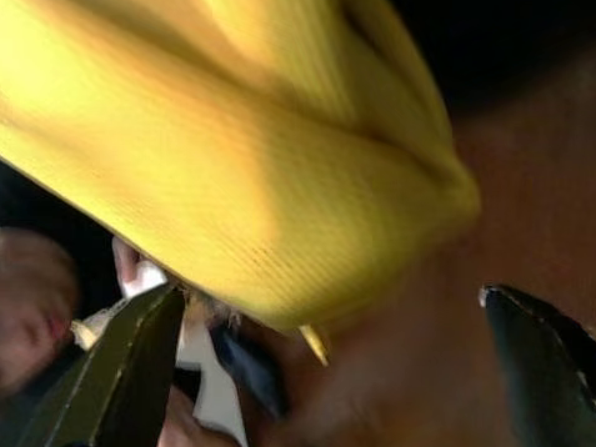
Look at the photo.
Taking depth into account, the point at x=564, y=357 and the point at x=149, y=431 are 2.7 inches apart.
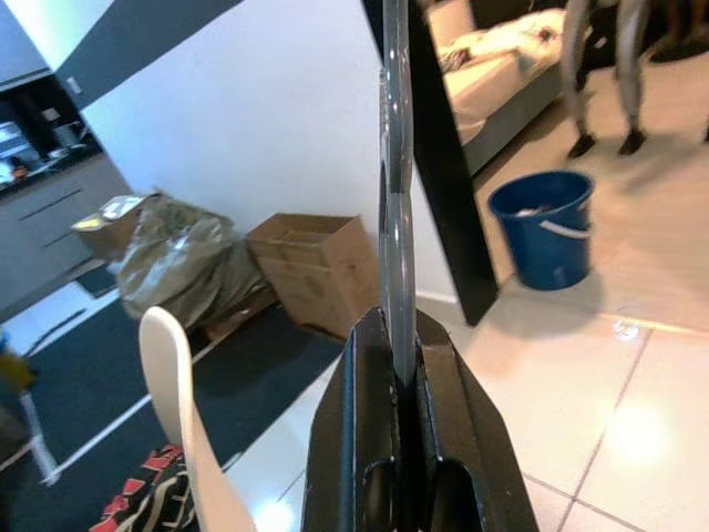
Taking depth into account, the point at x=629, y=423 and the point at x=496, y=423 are 40.7 inches apart.
